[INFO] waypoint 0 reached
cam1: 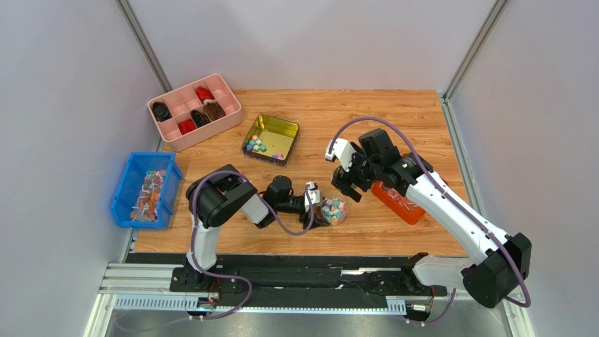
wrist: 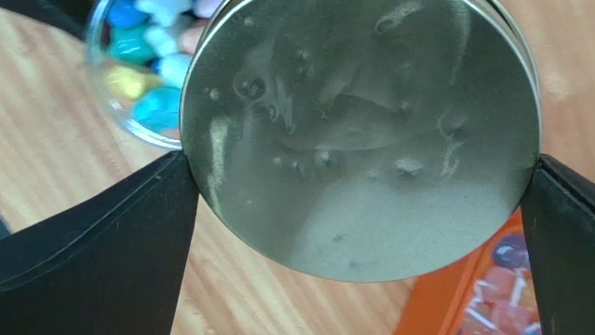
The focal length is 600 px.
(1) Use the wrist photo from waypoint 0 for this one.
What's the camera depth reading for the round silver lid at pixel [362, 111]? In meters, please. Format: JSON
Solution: {"result_m": 0.131}
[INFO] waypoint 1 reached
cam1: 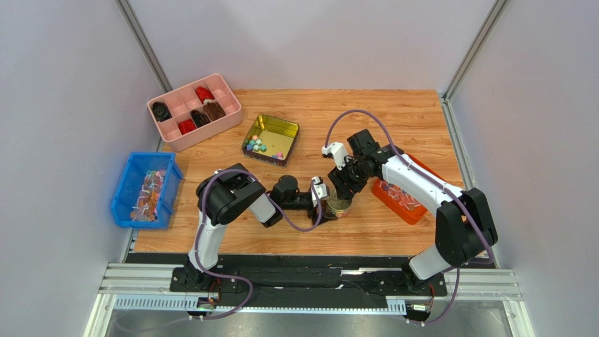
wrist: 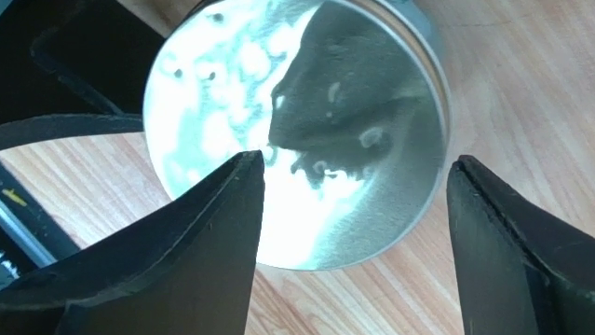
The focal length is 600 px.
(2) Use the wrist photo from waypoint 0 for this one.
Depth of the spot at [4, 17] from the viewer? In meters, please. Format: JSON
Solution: {"result_m": 0.294}
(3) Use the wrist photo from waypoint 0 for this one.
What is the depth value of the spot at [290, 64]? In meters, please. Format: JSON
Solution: {"result_m": 0.128}
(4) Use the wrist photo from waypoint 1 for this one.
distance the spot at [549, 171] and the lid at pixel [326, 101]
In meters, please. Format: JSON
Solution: {"result_m": 0.110}
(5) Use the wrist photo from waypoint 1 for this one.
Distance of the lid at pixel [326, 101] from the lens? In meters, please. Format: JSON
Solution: {"result_m": 0.152}
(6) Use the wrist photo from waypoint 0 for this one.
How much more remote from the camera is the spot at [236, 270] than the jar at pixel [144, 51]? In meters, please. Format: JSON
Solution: {"result_m": 0.077}
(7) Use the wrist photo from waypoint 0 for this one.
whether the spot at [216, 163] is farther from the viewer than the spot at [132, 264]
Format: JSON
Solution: {"result": true}
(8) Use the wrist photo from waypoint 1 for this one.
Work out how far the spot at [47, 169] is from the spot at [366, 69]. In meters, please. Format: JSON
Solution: {"result_m": 0.184}
